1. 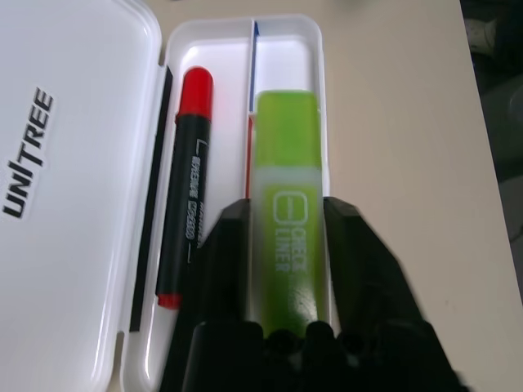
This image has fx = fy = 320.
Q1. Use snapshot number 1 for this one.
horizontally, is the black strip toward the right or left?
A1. left

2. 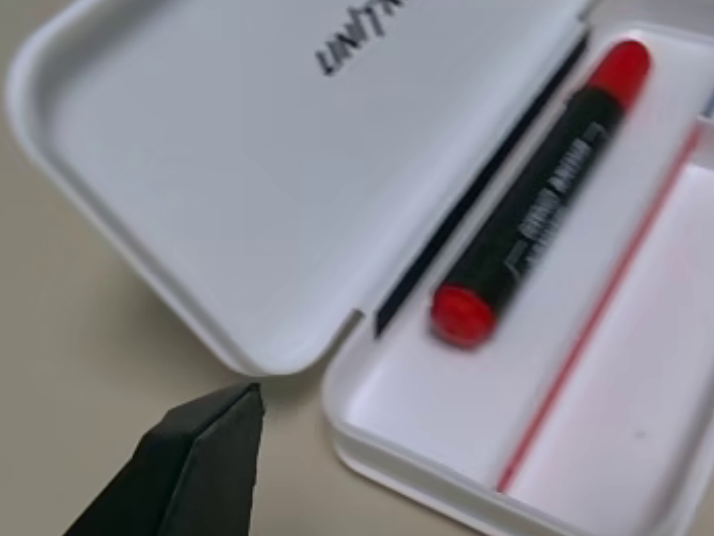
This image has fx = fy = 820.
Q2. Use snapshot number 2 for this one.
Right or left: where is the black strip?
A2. right

